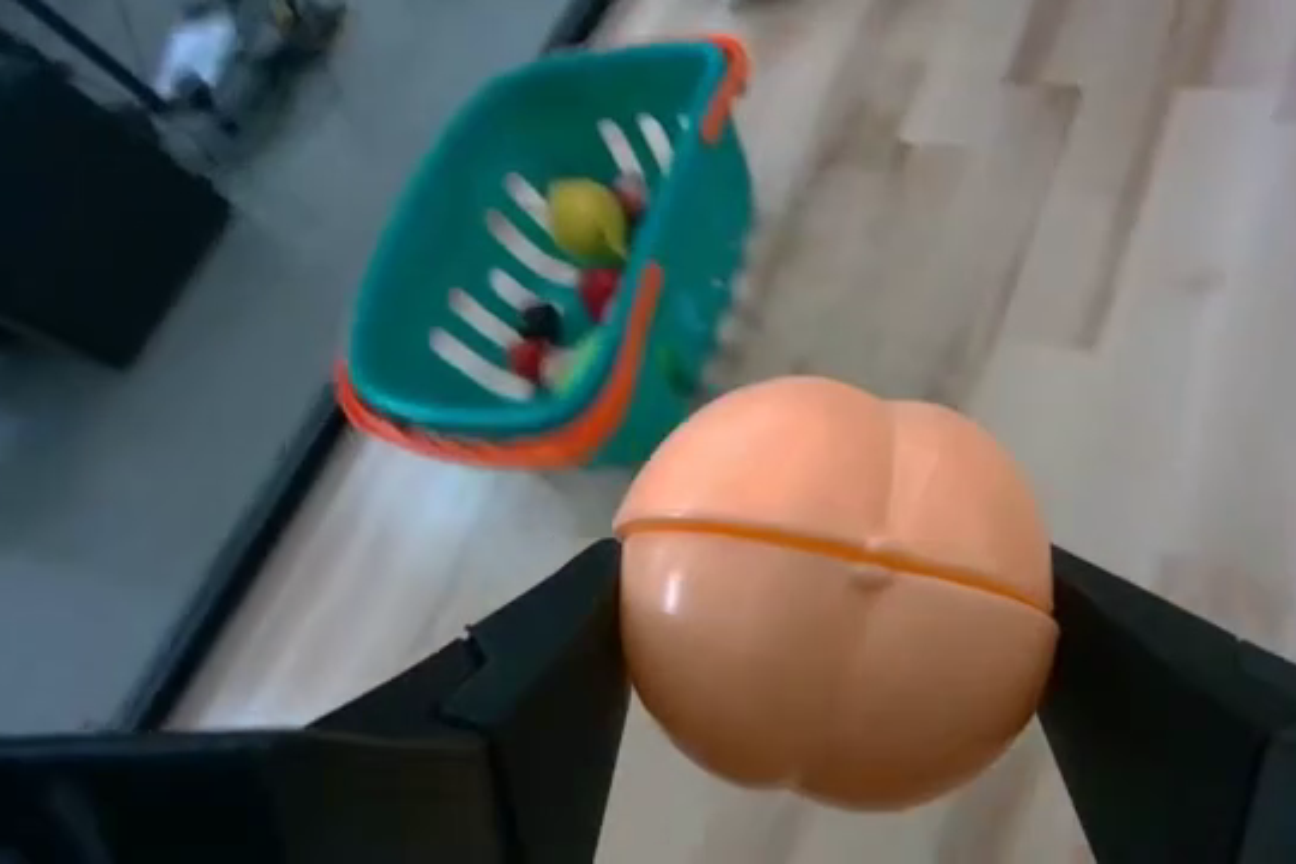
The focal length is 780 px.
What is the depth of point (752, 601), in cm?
8.2
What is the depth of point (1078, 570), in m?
0.09
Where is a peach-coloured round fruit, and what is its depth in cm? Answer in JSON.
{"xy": [838, 627], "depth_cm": 8.1}
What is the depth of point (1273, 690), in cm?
6.4
